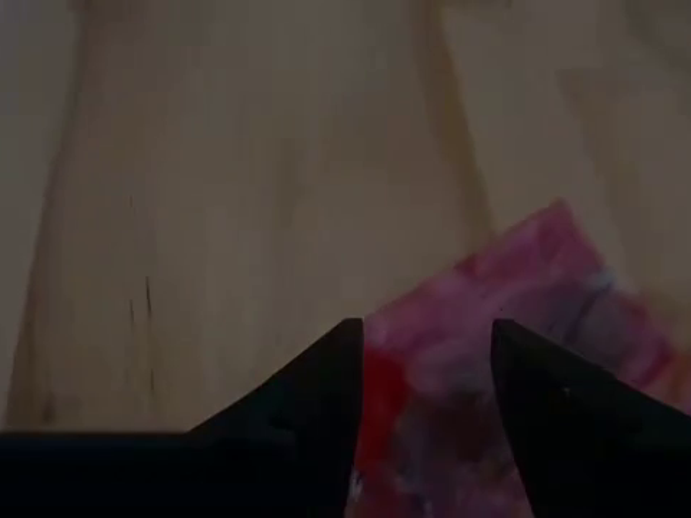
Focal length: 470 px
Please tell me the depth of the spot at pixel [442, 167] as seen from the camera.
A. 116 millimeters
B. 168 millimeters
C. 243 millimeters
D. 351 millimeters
B.
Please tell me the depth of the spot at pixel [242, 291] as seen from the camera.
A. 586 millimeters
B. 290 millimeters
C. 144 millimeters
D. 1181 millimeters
C.
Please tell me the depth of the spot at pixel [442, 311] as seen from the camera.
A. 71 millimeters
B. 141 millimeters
B.
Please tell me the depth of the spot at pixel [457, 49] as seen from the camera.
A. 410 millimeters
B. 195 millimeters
B.
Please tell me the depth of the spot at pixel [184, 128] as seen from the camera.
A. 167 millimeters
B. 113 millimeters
A.
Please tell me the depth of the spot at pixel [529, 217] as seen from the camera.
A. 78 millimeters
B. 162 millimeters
B.
